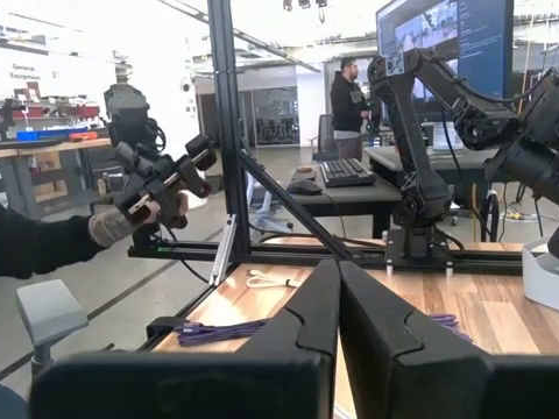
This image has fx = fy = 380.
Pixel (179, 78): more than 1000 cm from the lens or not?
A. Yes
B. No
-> B.
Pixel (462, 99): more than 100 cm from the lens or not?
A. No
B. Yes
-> A.
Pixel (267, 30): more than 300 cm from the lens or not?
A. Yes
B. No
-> A.
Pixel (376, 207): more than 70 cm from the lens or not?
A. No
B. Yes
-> B.
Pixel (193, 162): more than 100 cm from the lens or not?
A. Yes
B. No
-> B.
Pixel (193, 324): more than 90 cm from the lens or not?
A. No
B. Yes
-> A.
